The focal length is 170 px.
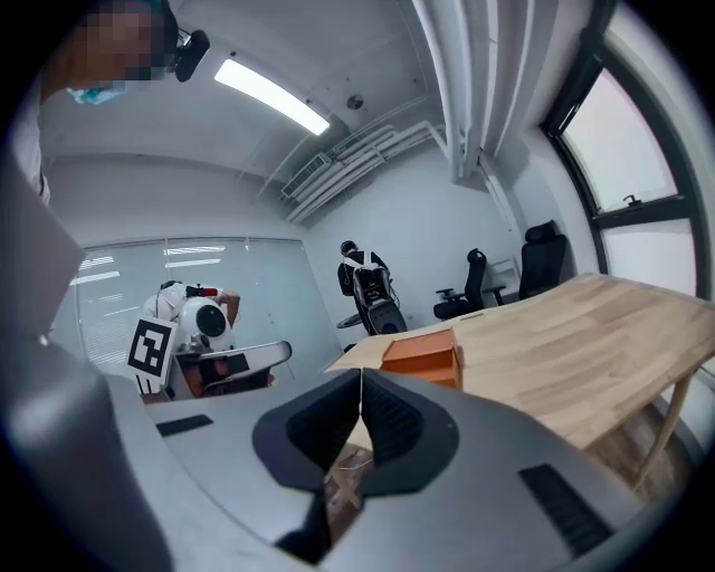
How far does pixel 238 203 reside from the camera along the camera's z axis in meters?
2.172

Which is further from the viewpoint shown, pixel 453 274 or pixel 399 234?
pixel 399 234

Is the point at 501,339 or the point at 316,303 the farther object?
the point at 316,303

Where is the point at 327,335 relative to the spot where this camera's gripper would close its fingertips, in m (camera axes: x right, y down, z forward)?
(-0.571, 0.837, 2.784)

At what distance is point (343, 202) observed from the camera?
282.5cm

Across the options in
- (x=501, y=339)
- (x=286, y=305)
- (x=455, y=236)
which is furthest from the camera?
(x=286, y=305)

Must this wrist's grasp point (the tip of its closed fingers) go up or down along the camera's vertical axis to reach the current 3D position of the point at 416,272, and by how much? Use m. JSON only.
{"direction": "up", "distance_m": 0.250}

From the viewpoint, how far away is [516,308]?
589 mm

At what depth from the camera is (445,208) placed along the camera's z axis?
6.846ft

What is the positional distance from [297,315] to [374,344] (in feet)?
6.297

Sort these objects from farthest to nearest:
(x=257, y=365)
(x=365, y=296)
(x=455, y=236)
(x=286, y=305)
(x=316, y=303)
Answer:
(x=316, y=303) → (x=286, y=305) → (x=455, y=236) → (x=365, y=296) → (x=257, y=365)

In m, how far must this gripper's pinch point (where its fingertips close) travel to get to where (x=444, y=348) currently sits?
0.465

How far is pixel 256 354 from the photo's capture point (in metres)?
0.167

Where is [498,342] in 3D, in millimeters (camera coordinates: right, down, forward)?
(457, 189, 453)

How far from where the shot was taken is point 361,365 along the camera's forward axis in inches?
28.47

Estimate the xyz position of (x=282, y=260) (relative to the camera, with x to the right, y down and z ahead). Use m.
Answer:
(-1.291, -0.404, 2.619)

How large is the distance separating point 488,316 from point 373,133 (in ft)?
8.395

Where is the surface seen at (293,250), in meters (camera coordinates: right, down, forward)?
(-1.196, -0.616, 2.854)

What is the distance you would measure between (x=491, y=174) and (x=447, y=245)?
1038 millimetres

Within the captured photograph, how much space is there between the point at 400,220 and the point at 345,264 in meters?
1.270

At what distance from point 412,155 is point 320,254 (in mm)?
2312

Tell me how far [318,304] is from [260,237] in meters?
1.481

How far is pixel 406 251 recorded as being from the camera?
2.434m

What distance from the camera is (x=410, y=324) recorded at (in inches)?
100.24

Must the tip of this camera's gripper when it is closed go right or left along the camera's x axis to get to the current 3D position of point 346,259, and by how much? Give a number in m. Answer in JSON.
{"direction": "left", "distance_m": 0.137}

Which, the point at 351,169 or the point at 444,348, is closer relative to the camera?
the point at 444,348

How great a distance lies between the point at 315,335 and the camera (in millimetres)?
2677
